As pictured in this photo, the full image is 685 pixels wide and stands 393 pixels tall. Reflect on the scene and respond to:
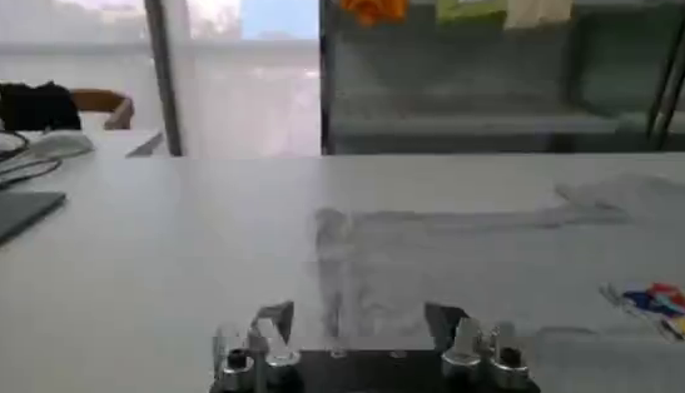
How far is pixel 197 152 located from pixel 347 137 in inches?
29.87

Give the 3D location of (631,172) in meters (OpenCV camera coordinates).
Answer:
(0.464, -0.039, 0.667)

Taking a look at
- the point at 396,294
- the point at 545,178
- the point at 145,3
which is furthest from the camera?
the point at 145,3

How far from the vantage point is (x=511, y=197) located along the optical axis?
0.572 m

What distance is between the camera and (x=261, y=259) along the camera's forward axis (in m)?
0.417

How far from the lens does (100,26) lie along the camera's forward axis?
174.9cm

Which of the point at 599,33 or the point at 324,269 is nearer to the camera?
the point at 324,269

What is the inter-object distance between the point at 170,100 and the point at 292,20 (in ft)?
2.099

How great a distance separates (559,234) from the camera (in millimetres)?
470

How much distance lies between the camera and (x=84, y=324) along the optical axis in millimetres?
323

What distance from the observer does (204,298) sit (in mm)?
357

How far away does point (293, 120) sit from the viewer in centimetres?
186.8

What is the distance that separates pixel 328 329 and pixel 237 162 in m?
0.453

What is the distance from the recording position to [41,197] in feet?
1.766

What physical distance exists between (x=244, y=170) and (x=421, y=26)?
113.2 cm

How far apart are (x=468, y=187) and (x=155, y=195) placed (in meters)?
0.447

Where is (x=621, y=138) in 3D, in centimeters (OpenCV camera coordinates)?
(88.1, -18.3, 131.8)

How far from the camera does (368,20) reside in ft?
3.809

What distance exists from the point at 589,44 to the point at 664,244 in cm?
129.9

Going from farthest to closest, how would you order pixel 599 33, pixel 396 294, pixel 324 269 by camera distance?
pixel 599 33 > pixel 324 269 > pixel 396 294

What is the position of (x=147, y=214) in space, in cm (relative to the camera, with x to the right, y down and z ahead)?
(-24.6, 2.3, 51.3)

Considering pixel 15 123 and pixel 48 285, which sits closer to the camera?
pixel 48 285

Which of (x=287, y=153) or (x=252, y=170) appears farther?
(x=287, y=153)
